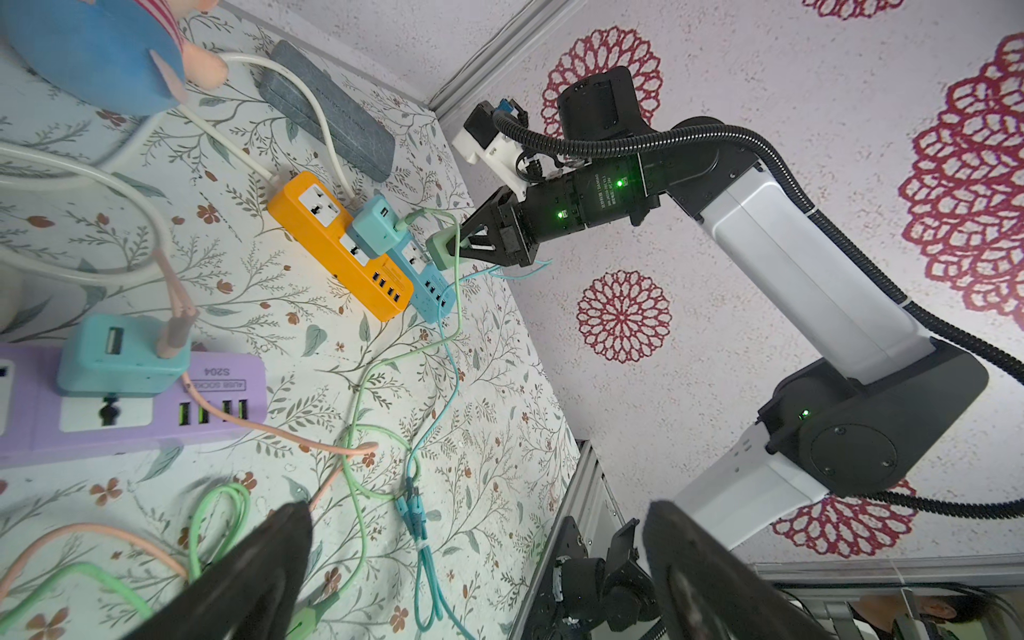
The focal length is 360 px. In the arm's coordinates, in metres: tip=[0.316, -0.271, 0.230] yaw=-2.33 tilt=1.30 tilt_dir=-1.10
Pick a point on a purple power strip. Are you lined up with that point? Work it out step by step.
Purple power strip: pixel (62, 441)
Where the gripper would land if it went straight down: (187, 573)
Gap right in the picture: about -0.081 m
Gap up in the picture: about 0.042 m
Picture right, in the arm's axes = (cos(yaw), sin(yaw)) = (cos(-2.33), sin(-2.33)) = (-0.688, -0.725)
Picture up, in the arm's axes = (-sin(yaw), cos(yaw)) = (0.725, -0.688)
Move = gap right * picture right + gap up * picture up = -0.081 * (-0.688, -0.725) + 0.042 * (0.725, -0.688) = (0.086, 0.030) m
Goal = tip + move = (0.316, -0.271) + (0.086, 0.030) = (0.402, -0.241) m
Length of the move = sqrt(0.086^2 + 0.030^2) = 0.091 m
Lined up (within 0.02 m)? 0.091 >= 0.02, so no
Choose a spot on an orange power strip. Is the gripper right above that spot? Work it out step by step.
Orange power strip: pixel (304, 207)
Where the gripper would land if it went straight down: (187, 573)
Gap right in the picture: about -0.034 m (measured in the arm's xy plane; from this camera angle, the point appears right of the landing spot)
Gap up in the picture: about 0.259 m
Picture right, in the arm's axes = (cos(yaw), sin(yaw)) = (cos(-2.33), sin(-2.33)) = (-0.688, -0.725)
Picture up, in the arm's axes = (-sin(yaw), cos(yaw)) = (0.725, -0.688)
Move = gap right * picture right + gap up * picture up = -0.034 * (-0.688, -0.725) + 0.259 * (0.725, -0.688) = (0.211, -0.154) m
Goal = tip + move = (0.316, -0.271) + (0.211, -0.154) = (0.527, -0.425) m
Length of the move = sqrt(0.211^2 + (-0.154)^2) = 0.261 m
Lined up (within 0.02 m)? 0.261 >= 0.02, so no
